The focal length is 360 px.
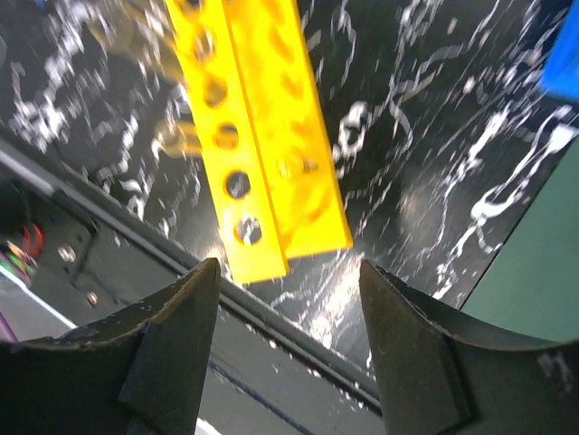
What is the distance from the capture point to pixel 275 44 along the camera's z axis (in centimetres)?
29.7

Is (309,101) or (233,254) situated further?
(309,101)

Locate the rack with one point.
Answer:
(263, 154)

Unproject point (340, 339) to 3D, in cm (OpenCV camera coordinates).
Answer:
(4.4, 11.0, 32.9)

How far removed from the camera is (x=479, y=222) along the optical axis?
29.1 cm

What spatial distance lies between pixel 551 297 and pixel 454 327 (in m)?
0.270

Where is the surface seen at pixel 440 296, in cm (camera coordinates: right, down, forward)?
(12.7, 6.5, 30.4)

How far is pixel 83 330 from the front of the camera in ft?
0.258

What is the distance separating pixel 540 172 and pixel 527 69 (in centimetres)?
8.0

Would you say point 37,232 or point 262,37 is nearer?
point 262,37

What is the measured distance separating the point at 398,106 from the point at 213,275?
231 mm

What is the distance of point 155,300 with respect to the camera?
0.099 metres

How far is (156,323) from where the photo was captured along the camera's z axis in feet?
0.269

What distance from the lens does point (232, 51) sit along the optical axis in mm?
230

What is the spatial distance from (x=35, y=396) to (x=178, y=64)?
34.2cm

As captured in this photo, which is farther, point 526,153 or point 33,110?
point 33,110

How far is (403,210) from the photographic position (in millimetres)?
304

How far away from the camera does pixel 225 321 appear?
1.156 ft
